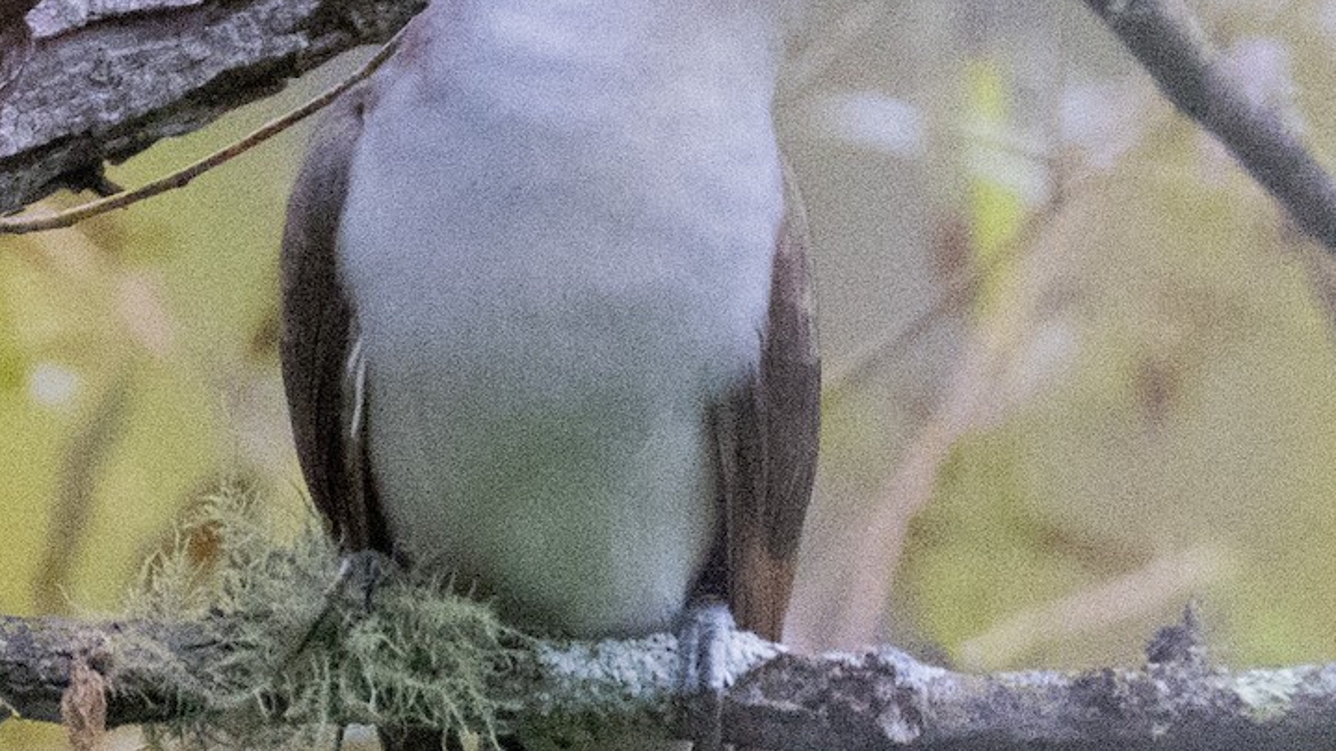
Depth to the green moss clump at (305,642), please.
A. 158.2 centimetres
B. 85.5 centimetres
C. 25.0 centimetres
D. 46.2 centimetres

D

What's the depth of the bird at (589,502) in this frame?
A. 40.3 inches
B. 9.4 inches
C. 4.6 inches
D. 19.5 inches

D

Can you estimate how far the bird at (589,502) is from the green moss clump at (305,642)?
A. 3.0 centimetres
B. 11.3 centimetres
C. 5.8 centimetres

C

